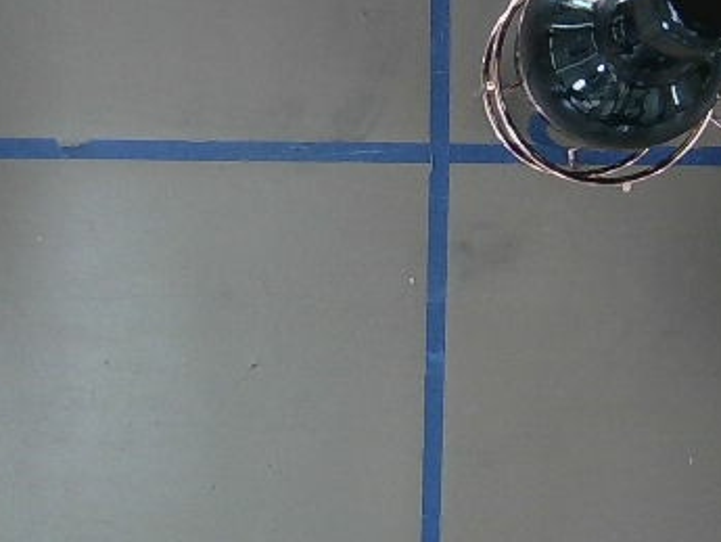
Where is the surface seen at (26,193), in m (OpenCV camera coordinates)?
(-0.167, -0.039, 0.495)

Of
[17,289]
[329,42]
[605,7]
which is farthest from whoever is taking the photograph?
[17,289]

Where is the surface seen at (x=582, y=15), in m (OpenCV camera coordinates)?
(0.069, -0.079, 0.293)

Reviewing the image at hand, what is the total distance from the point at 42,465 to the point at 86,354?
0.211ft

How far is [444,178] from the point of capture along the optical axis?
48.0cm

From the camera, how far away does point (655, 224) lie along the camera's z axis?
476mm

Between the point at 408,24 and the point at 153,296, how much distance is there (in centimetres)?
18.7

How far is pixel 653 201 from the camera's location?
47.4 cm

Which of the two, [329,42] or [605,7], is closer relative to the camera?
[605,7]

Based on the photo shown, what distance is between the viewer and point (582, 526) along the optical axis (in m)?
0.503

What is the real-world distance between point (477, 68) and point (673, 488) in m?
0.239

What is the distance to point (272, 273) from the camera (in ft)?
1.618

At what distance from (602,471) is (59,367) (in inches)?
11.22

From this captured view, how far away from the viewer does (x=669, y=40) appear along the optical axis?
225mm

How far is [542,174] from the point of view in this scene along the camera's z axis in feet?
1.561

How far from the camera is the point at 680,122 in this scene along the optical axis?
30.5cm

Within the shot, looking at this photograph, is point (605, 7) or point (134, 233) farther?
point (134, 233)

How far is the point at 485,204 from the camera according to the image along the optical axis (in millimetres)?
480

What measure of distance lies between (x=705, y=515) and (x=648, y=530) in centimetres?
3.0

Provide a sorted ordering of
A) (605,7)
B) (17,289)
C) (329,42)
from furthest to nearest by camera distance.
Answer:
1. (17,289)
2. (329,42)
3. (605,7)

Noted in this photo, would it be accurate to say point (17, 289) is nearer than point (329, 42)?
No

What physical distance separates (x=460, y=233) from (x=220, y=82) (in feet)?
0.460

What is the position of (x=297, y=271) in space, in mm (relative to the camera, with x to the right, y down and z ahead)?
(-31, 0, 492)
